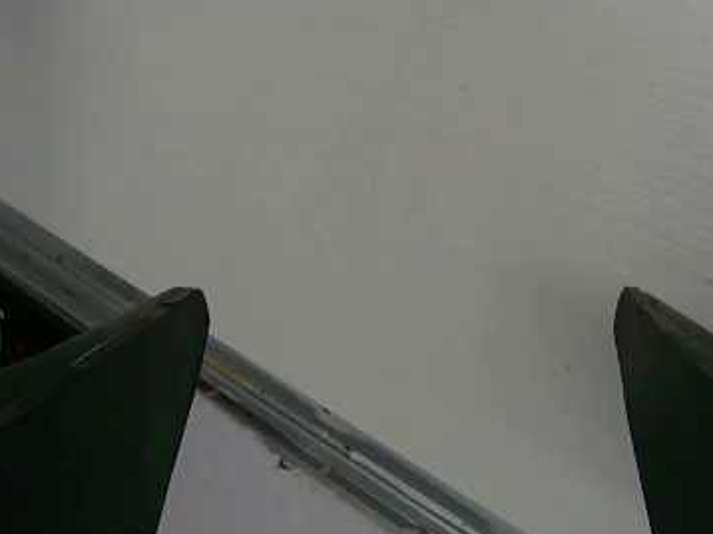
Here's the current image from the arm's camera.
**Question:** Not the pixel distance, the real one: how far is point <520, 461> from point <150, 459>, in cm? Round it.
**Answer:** 28 cm

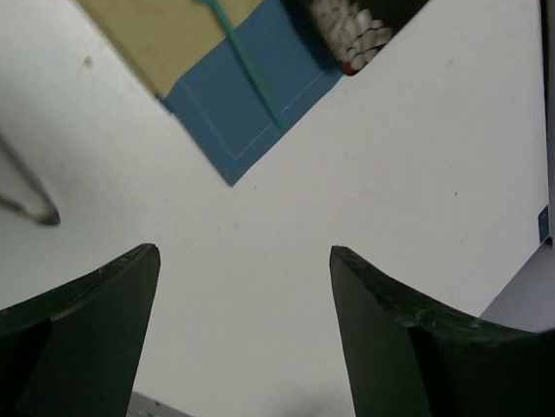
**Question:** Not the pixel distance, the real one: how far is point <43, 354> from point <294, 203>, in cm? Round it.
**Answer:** 36 cm

